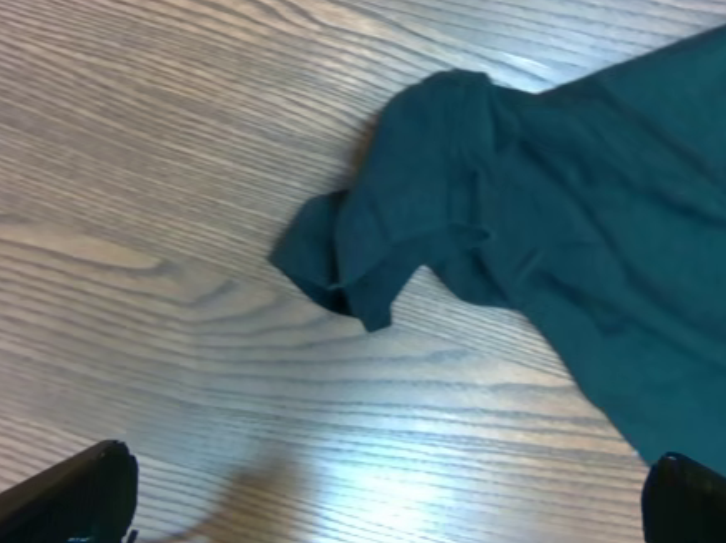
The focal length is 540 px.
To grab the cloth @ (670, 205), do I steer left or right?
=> right
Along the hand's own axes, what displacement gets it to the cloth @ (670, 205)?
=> right: 0.154 m; down: 0.021 m; forward: 0.218 m
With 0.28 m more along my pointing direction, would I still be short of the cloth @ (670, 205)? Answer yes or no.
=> no
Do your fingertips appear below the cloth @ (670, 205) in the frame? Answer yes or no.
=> yes
